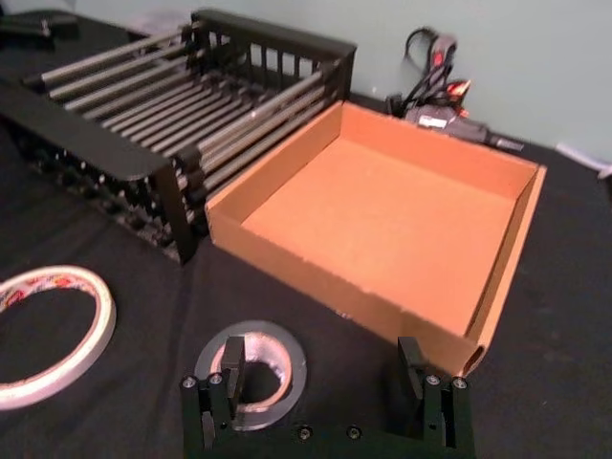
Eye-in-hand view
In this picture, how far from the camera is the silver tape at (282,368) (cm)? Roughly is fine. Don't use digits.
Twenty-two centimetres
At what distance from the camera does pixel (54,372) appear (cm)? Roughly is fine. Don't use digits.
Twenty-one centimetres
Camera-to-pixel (488,123) range (cm)? Roughly is fine. Don't use digits.
Forty-four centimetres
Checking: how far is pixel (574,260) from the white tape at (91,330) (cm)? Roughly is fine. Don't use digits.
Thirty-five centimetres
